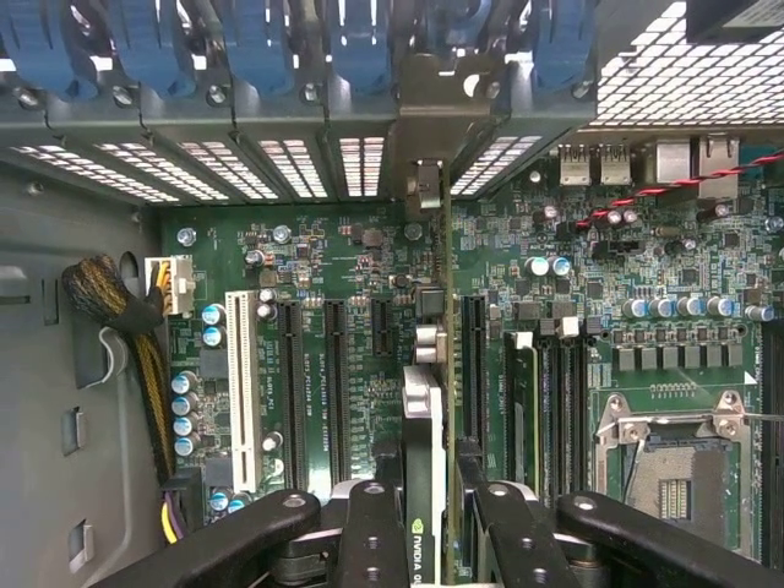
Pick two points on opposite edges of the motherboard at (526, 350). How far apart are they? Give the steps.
Real span ≈ 27.5 cm
Endpoints: (169, 327), (761, 366)
Apparent span = √((761 − 169)² + (366 − 327)²) = 593 px
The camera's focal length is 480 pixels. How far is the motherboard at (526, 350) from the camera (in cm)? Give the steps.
Depth = focal length × real span ÷ apparent span = 480 × 27.5 ÷ 593 = 22.3 cm
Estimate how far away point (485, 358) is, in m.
0.215
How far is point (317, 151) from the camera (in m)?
0.131
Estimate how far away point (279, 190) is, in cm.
18.5
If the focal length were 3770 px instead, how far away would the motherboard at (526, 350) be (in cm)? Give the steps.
Depth = focal length × real span ÷ apparent span = 3770 × 27.5 ÷ 593 = 174.8 cm
